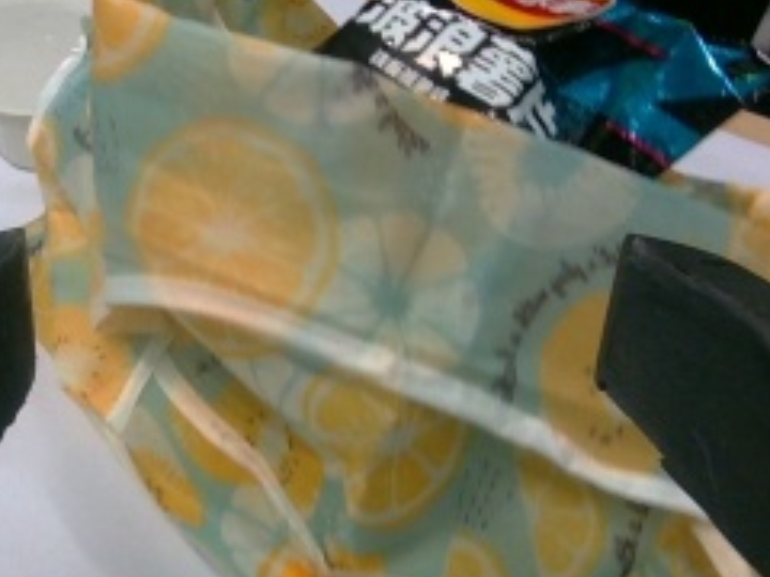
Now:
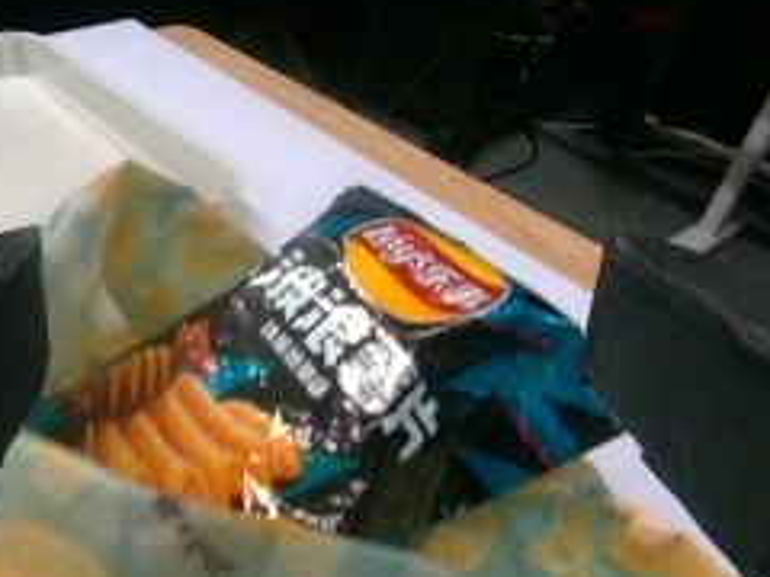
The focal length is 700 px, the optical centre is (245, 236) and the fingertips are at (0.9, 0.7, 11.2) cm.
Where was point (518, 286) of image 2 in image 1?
out of view
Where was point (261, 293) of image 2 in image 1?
[366, 28]
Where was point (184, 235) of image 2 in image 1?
[269, 13]
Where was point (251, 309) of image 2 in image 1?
[357, 44]
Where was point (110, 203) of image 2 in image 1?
out of view
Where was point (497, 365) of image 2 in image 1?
[605, 78]
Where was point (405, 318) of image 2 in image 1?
[518, 26]
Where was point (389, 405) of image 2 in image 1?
[514, 98]
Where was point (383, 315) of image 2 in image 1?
[495, 27]
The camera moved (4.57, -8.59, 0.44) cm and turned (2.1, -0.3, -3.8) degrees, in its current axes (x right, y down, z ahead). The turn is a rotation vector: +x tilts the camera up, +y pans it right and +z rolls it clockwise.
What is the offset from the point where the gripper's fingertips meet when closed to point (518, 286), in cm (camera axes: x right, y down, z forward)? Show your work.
Match in image 1: out of view, so can't triangulate
Depth by eye ≈ 25.0 cm
Right of the camera = (x − centre x) × depth / focal length = (518 − 245) × 25.0 / 700 = 9.8 cm
Down from the camera = (y − centre y) × depth / focal length = (286 − 236) × 25.0 / 700 = 1.8 cm
From the fingertips = (right, down, depth) − fingertips = (9.8, 1.8, 25.0) − (0.9, 0.7, 11.2) = (8.9, 1.1, 13.8) cm
Between the fingers? no
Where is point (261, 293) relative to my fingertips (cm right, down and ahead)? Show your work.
Match in image 1: (366, 28)
Lens distortion: small
Corrected for the turn = (366, 28) rotated by (-2.1, 0.3, 3.8) degrees = (381, 64)
Shift in y = 64 − 293 = -229 px
Pixels from centre = 64 − 236 = -172 px
Depth = (focal length × move down − pixels from centre × move ahead) / shift = (700 × (-8.59) − (-172) × 0.44) / (-229) = (-6013 − (-75.68)) / (-229) = -5937.32 / (-229) = 25.9 cm
Right of the camera = (x − centre x) × depth / focal length = (261 − 245) × 25.9 / 700 = 0.6 cm
Down from the camera = (y − centre y) × depth / focal length = (293 − 236) × 25.9 / 700 = 2.1 cm
From the fingertips = (right, down, depth) − fingertips = (0.6, 2.1, 25.9) − (0.9, 0.7, 11.2) = (-0.3, 1.4, 14.7) cm
Between the fingers? no
